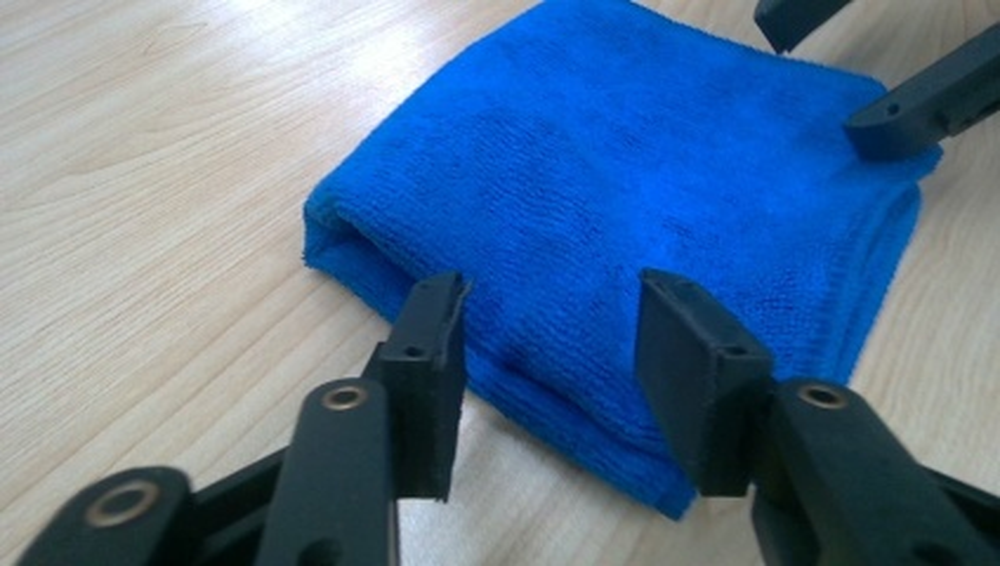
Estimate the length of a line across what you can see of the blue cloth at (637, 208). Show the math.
Real size ≈ 13.9 cm
Edge pixels: (449, 64), (850, 371)
Size in the image = √((850 - 449)² + (371 - 64)²) = 505 px
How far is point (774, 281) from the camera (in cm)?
12.3
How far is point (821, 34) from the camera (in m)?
0.217
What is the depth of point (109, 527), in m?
0.050
